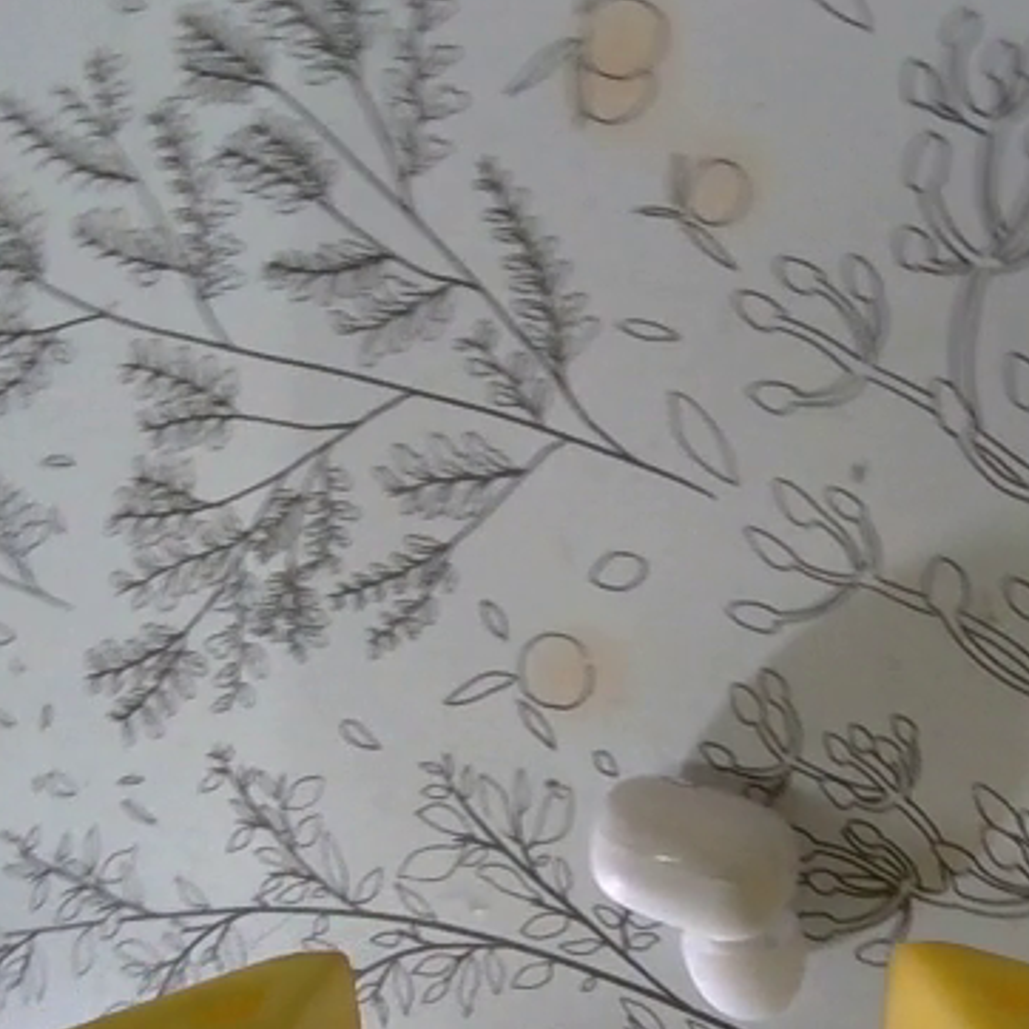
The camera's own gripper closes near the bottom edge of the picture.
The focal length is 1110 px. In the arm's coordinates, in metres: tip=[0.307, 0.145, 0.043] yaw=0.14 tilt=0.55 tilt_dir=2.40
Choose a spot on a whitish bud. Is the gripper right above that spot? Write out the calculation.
Whitish bud: pixel (692, 862)
Spot straight below the gripper: (690, 928)
Offset right in the image ≈ 0.000 m
Offset up in the image ≈ 0.006 m
Image right, in the arm's axes = (cos(yaw), sin(yaw)) = (cos(0.14), sin(0.14)) = (0.990, 0.140)
Image up, in the arm's axes = (-sin(yaw), cos(yaw)) = (-0.140, 0.990)
Move = offset right · image right + offset up · image up = 0.000 · (0.990, 0.140) + 0.006 · (-0.140, 0.990) = (-0.001, 0.006) m
Target = tip + move = (0.307, 0.145) + (-0.001, 0.006) = (0.306, 0.151) m
Distance to move = √((-0.001)² + 0.006²) = 0.006 m
Lined up (within 0.02 m)? 0.006 < 0.02, so yes
